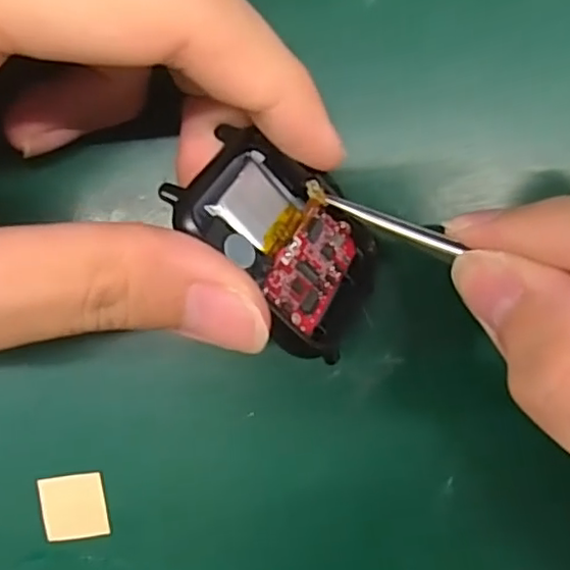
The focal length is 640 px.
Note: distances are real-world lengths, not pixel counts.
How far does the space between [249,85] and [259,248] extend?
0.104ft

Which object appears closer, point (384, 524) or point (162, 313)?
point (162, 313)

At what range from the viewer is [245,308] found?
0.375 feet

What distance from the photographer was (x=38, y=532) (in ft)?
0.49

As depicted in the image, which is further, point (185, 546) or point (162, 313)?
point (185, 546)

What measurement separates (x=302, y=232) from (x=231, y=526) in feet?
0.24

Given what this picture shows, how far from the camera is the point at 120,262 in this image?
0.11m

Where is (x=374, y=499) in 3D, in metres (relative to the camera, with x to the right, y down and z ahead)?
(0.021, 0.052, 0.153)

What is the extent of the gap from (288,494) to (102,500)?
0.147 feet

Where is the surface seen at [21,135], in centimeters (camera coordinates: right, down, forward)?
(-5.5, -3.1, 13.3)

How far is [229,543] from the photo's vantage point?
15.4 cm

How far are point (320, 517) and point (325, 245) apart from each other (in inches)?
2.62

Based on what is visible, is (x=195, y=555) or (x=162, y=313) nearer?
(x=162, y=313)

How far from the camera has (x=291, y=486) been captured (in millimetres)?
155

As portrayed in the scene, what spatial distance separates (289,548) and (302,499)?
0.041 feet

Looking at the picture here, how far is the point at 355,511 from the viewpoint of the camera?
153mm

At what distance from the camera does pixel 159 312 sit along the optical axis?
0.12 metres

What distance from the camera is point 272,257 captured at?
0.13m

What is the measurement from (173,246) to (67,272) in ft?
0.06

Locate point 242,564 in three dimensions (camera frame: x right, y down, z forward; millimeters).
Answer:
(-11, 69, 154)

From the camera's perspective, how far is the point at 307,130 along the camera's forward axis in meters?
0.13
